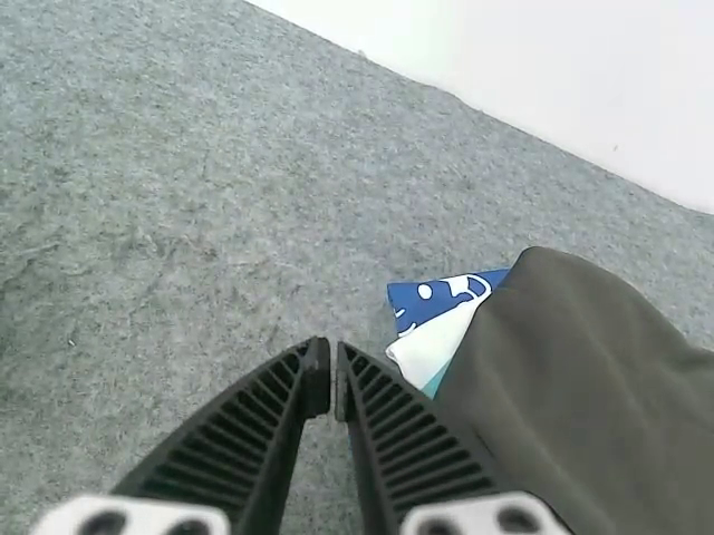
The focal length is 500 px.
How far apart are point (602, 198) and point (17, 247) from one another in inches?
20.64

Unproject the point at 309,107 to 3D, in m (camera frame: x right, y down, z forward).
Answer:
(-0.052, -0.142, 0.446)

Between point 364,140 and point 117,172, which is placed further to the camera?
point 364,140

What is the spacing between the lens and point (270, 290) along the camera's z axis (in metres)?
0.326

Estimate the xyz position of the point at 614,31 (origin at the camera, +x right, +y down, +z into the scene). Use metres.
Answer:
(0.235, -0.226, 0.482)

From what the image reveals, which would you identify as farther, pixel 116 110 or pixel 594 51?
pixel 594 51

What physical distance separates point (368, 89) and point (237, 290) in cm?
27.4

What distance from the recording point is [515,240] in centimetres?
45.1

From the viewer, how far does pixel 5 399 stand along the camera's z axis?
0.784 ft

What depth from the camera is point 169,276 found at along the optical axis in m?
0.306

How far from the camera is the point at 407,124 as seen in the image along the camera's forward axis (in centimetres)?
48.7

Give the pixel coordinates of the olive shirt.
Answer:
(581, 378)

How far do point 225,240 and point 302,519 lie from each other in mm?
178

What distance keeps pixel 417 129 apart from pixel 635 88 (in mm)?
234

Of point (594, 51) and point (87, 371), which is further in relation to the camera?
point (594, 51)

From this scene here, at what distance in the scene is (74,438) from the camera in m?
0.241

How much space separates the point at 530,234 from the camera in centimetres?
46.3

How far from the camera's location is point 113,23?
41.3 cm
